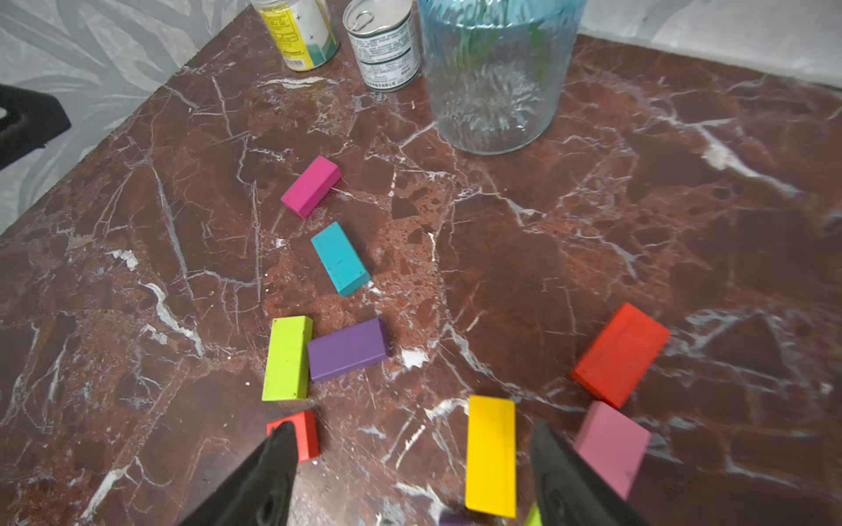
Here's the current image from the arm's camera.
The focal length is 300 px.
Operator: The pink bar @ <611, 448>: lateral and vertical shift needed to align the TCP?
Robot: Right: 11.7cm and down: 8.1cm
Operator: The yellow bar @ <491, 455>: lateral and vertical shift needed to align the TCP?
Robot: Right: 5.0cm and down: 9.5cm
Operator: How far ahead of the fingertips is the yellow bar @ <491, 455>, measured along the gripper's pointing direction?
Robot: 5.4cm
